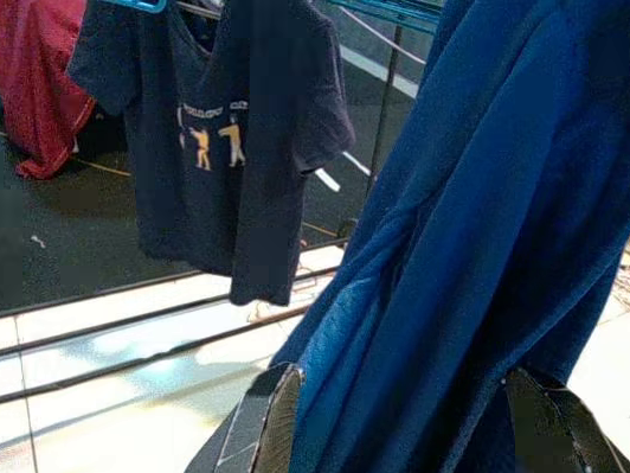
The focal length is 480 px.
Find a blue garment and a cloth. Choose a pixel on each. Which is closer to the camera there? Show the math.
Blue garment: pixel (538, 147), depth: about 9.3 cm
Cloth: pixel (219, 168), depth: about 68.7 cm
Compare the depths: 9.3 < 68.7
Answer: blue garment
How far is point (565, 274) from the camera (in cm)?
9.8
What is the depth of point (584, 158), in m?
0.102
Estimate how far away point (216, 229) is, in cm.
73.2
